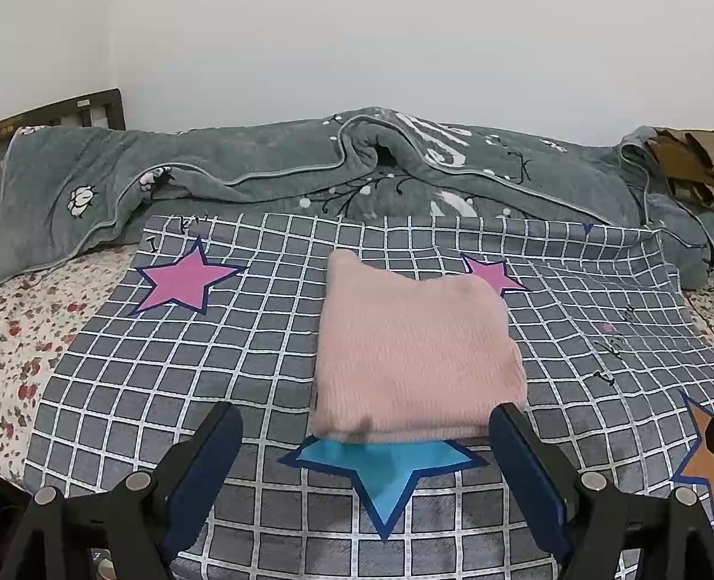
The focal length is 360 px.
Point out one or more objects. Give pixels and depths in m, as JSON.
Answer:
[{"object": "pink knitted garment", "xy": [413, 349], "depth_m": 0.328}, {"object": "grey-green blanket", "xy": [313, 166], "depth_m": 0.636}, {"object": "grey checked sheet", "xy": [266, 490], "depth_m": 0.261}]

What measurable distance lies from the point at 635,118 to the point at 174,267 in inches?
50.59

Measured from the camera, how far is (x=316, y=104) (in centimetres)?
92.6

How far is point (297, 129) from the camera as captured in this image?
0.698 meters

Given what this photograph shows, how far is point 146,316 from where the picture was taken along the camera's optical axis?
426mm

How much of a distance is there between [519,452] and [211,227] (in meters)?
0.582

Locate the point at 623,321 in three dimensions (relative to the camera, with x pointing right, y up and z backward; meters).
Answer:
(0.421, -0.044, -0.458)

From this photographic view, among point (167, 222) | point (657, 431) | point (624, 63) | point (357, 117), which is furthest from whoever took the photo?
point (624, 63)

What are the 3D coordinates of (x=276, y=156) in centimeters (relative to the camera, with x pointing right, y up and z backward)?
(-15.5, 25.7, -65.0)

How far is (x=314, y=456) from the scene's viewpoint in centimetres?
28.0

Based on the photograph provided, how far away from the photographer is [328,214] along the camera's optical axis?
0.633 m

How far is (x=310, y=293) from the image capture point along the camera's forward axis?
493mm

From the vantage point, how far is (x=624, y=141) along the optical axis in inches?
23.32

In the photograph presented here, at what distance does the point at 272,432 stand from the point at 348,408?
0.251ft

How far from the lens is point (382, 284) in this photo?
0.431m

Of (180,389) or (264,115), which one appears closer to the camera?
(180,389)

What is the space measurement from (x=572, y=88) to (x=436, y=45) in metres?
0.410

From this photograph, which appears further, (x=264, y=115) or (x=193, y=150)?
(x=264, y=115)
